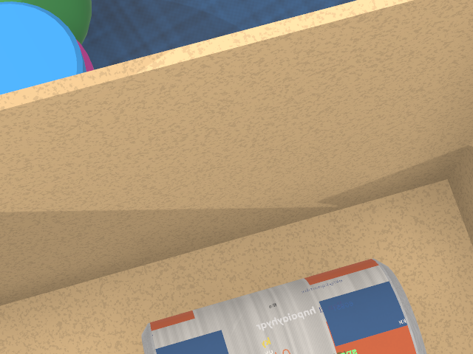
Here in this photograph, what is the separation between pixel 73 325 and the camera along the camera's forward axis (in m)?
0.487

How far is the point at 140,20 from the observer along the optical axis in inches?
21.29

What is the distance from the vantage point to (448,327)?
487 millimetres

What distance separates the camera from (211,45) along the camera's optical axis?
0.966 feet

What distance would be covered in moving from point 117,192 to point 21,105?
0.328 feet

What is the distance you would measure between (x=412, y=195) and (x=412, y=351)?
0.378ft

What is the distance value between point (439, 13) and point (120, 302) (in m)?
0.240

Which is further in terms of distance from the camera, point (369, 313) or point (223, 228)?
point (223, 228)

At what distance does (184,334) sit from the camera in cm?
42.0

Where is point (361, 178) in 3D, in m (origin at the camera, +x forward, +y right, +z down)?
(0.463, 0.056, 0.001)

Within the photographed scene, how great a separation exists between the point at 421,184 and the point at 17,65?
0.700 ft

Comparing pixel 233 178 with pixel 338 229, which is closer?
pixel 233 178

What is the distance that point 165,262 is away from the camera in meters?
0.497

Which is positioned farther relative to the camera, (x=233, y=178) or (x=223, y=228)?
(x=223, y=228)

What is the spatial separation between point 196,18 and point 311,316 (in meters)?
0.195

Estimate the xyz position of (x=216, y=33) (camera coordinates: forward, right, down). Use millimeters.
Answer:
(538, -10, -75)

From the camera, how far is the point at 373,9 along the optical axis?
0.298 m

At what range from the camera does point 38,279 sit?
465 mm

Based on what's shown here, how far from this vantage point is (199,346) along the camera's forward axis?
41.4cm

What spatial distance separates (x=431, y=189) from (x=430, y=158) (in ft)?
0.154

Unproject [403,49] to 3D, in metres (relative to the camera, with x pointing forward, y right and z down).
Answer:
(0.332, 0.054, -0.041)
